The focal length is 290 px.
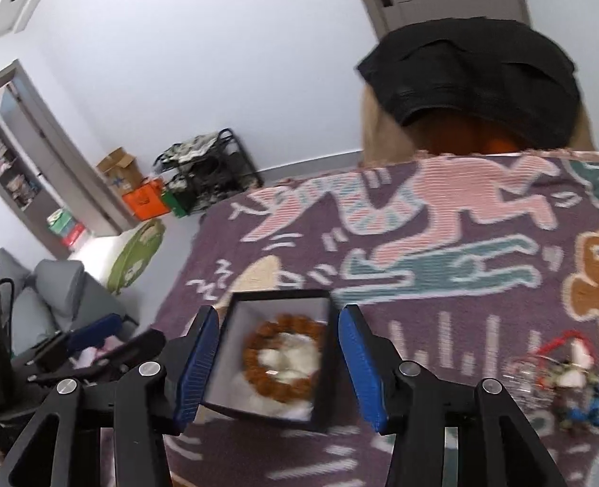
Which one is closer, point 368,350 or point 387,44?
point 368,350

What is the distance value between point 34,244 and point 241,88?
220.0 centimetres

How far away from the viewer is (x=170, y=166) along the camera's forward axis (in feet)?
5.889

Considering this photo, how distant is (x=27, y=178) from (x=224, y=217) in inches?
147.82

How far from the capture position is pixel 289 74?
1422 mm

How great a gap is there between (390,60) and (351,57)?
1.027 meters

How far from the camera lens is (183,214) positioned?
2175mm

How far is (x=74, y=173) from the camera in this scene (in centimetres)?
206.1

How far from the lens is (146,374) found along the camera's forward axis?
0.069 meters

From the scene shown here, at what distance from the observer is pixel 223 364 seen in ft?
0.819

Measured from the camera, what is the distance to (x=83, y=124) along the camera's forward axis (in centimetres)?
185.9

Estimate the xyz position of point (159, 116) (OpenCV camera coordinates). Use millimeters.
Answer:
(-970, -892, 1753)

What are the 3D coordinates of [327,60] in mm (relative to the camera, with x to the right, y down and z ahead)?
(162, -956, 1324)

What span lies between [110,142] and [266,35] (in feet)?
5.351

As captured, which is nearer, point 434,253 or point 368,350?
point 368,350

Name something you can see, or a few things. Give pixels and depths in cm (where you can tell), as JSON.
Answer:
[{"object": "black box", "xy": [323, 401], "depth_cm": 20.0}, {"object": "blanket", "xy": [487, 301], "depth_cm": 23.2}, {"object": "brown bead bracelet", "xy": [285, 356]}]

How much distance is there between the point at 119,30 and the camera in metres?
1.241

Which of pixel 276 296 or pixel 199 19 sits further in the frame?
pixel 199 19
